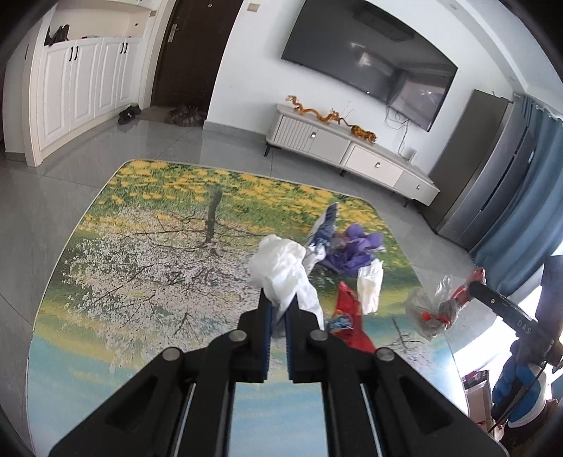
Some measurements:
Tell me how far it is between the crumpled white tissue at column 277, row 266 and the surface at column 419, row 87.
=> 89.6 in
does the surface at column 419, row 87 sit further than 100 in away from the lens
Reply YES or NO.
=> NO
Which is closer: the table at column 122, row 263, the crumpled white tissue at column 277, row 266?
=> the crumpled white tissue
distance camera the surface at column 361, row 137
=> 65.4 in
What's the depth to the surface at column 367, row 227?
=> 17.1 in
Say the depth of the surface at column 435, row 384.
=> 7.9 in
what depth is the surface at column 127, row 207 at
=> 10.5 in
